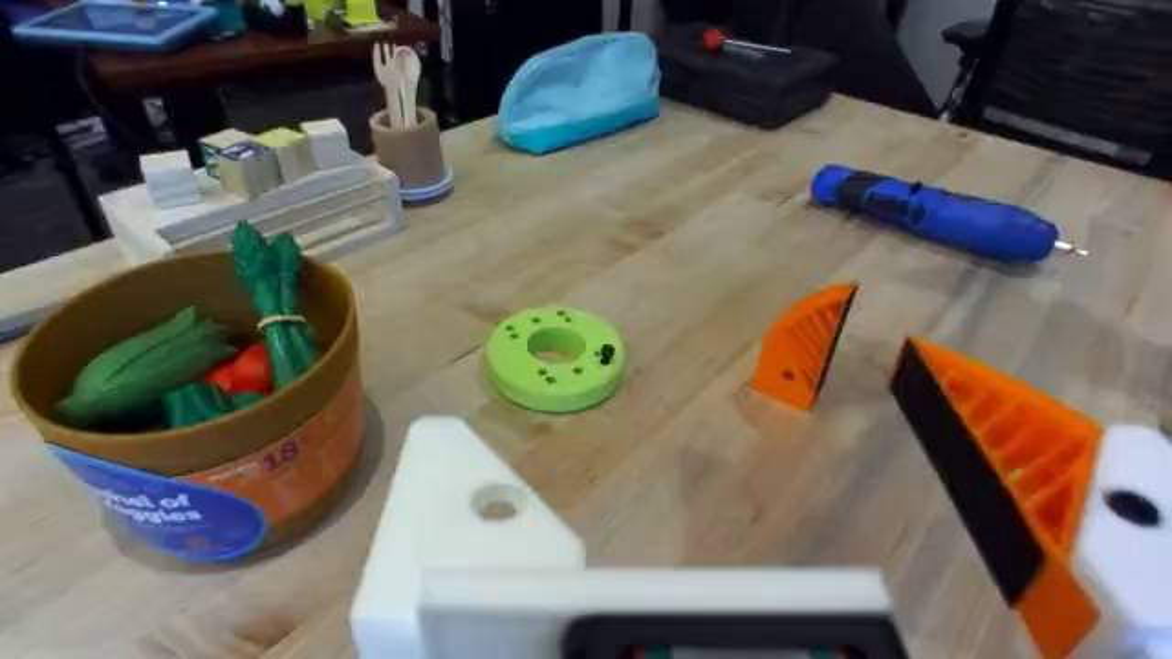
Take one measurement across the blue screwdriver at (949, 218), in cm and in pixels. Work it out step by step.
Physical span ~ 4.3 cm
Opposite edges: (944, 243), (956, 194)
Span in pixels = sqrt((956 - 944)**2 + (243 - 194)**2) = 50 px
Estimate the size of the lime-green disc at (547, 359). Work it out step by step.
Physical span ~ 8.6 cm
Opposite edges: (486, 359), (623, 359)
Span in pixels = 623 - 486 = 137 px
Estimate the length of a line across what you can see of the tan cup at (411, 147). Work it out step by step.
Physical span ~ 5.7 cm
Opposite edges: (376, 153), (441, 143)
Span in pixels = sqrt((441 - 376)**2 + (153 - 143)**2) = 66 px
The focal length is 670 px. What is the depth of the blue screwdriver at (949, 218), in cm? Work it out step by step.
Distance = focal length * physical span / span in pixels = 670 * 4.3 / 50 = 57.6 cm
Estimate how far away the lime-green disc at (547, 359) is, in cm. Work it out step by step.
Distance = focal length * physical span / span in pixels = 670 * 8.6 / 137 = 42.1 cm
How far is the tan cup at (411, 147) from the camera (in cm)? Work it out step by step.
Distance = focal length * physical span / span in pixels = 670 * 5.7 / 66 = 57.9 cm
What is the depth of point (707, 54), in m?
0.826
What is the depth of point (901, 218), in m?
0.599
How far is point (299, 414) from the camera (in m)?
0.281
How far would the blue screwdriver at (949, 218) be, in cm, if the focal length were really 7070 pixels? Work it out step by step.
Distance = focal length * physical span / span in pixels = 7070 * 4.3 / 50 = 608.0 cm
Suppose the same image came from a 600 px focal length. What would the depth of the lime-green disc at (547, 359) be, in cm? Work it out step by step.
Distance = focal length * physical span / span in pixels = 600 * 8.6 / 137 = 37.7 cm
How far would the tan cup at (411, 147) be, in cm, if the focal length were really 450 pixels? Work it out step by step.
Distance = focal length * physical span / span in pixels = 450 * 5.7 / 66 = 38.9 cm
